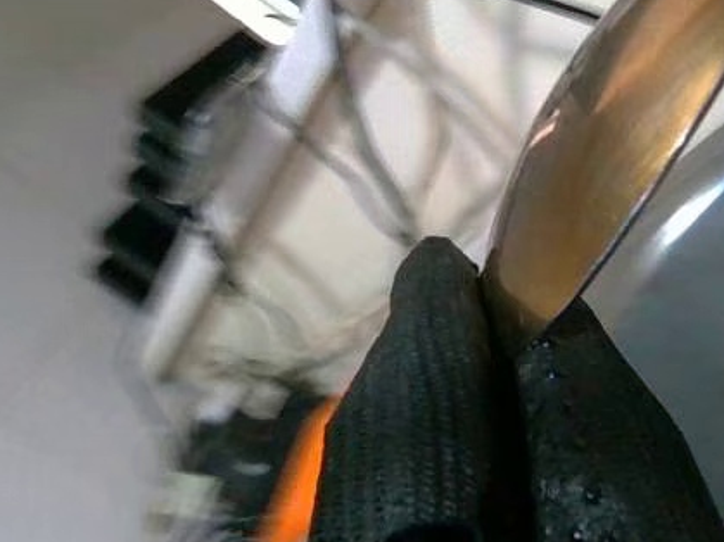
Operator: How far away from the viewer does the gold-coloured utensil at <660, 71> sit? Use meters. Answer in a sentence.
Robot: In camera coordinates, the gold-coloured utensil at <660, 71> has a depth of 0.064 metres.
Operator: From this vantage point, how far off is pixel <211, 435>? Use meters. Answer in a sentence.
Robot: Seen from the camera, pixel <211, 435> lies at a depth of 0.732 metres.
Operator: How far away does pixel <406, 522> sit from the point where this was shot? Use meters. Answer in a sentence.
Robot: Pixel <406, 522> lies at roughly 0.057 metres from the camera.
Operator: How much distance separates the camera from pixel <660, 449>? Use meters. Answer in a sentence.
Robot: The z-distance from the camera to pixel <660, 449> is 0.060 metres.
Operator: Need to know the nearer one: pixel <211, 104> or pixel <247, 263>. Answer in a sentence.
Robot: Between pixel <211, 104> and pixel <247, 263>, the lens is nearest to pixel <211, 104>.
